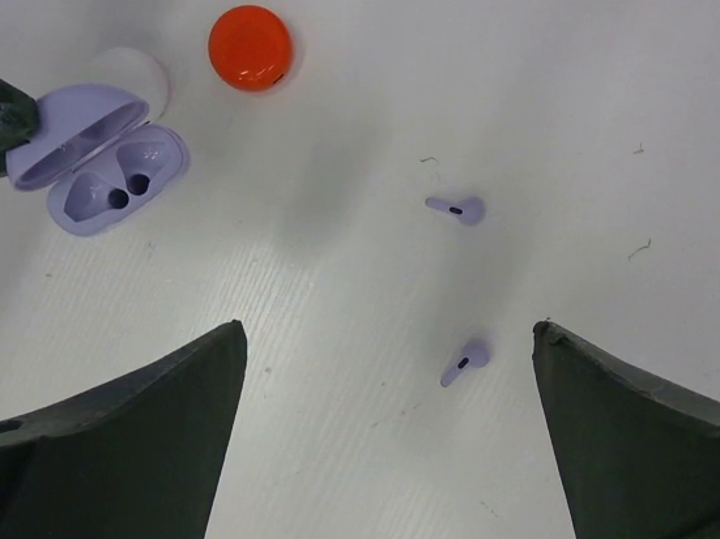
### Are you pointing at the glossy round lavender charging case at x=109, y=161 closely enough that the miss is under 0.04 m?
no

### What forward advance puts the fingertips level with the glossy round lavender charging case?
0.049 m

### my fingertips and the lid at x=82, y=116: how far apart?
0.109 m

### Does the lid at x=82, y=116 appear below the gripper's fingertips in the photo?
no

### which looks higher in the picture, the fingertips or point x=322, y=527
the fingertips

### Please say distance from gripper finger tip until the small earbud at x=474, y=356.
0.161 m

